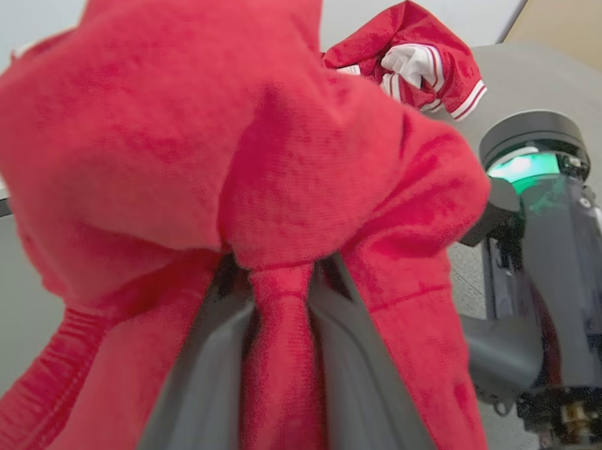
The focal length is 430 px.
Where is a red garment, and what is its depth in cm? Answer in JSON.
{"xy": [404, 51], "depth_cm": 53.6}
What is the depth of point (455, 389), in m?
0.095
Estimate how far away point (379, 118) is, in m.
0.089
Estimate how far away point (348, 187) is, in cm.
8.3
